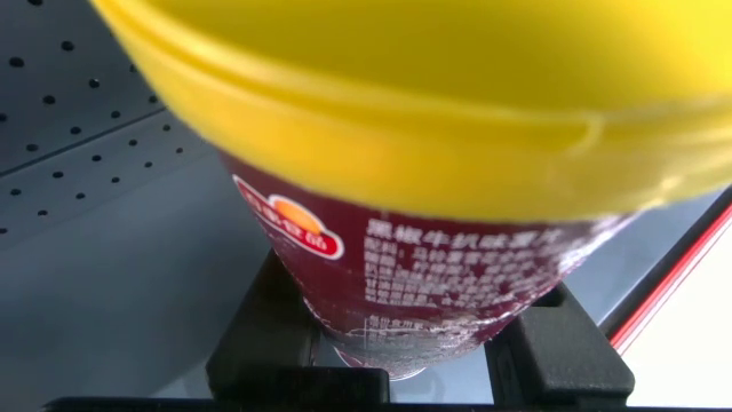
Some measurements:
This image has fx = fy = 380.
**Question:** The surface at 37,21 or the surface at 36,288, farther from camera?
a) the surface at 37,21 b) the surface at 36,288
**Answer:** b) the surface at 36,288

**Question:** Report the depth value at the surface at 40,350.
a) 144 millimetres b) 228 millimetres c) 90 millimetres
**Answer:** b) 228 millimetres

**Question:** the depth at the surface at 149,247?
a) 145 millimetres b) 268 millimetres
**Answer:** b) 268 millimetres

